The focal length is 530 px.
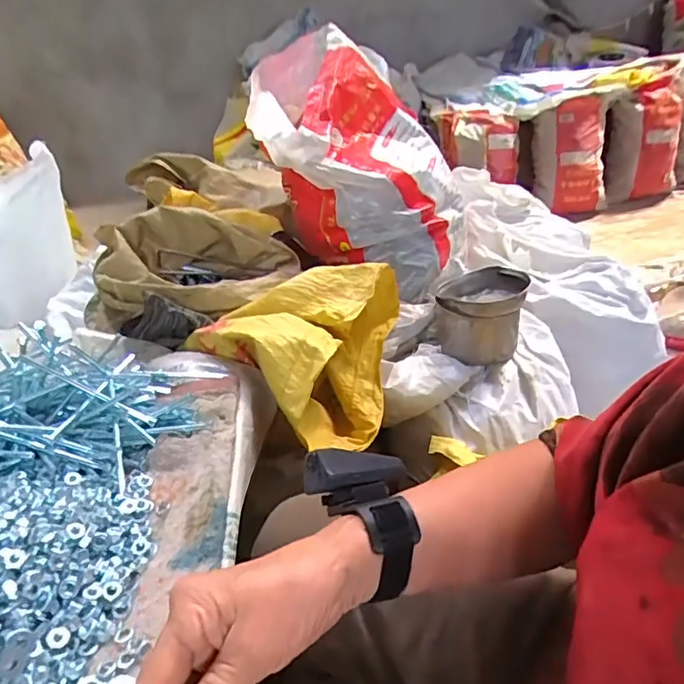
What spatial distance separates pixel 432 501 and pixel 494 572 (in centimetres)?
6.4

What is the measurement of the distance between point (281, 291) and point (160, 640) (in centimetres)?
49.8

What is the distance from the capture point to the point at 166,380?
24.70 inches

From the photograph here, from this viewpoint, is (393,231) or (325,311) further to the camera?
(393,231)

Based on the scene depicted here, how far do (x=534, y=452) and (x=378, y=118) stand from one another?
0.75m

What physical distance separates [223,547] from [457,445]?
386 millimetres

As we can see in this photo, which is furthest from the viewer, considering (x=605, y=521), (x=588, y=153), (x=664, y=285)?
(x=588, y=153)

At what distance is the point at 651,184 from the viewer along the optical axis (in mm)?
2444

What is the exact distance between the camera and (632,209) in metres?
2.41

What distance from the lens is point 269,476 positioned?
77.2cm

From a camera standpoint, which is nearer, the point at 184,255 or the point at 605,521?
the point at 605,521

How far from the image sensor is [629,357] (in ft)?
3.45

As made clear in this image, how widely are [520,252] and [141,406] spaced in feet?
2.76

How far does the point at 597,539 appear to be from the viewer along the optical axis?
0.26 m

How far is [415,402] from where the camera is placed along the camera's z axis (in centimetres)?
78.3

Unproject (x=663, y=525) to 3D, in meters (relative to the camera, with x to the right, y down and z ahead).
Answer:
(0.149, 0.085, 0.243)

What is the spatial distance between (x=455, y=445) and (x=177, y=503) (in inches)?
15.40

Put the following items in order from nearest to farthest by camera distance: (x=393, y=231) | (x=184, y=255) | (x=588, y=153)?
(x=184, y=255) < (x=393, y=231) < (x=588, y=153)

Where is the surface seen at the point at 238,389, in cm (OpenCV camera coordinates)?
(-12.0, 5.5, 60.7)

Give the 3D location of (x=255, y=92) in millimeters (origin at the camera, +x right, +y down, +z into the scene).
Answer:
(-163, -469, 991)

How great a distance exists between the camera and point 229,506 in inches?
18.63

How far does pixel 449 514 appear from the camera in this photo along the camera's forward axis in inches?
13.58

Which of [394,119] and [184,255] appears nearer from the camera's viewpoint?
[184,255]
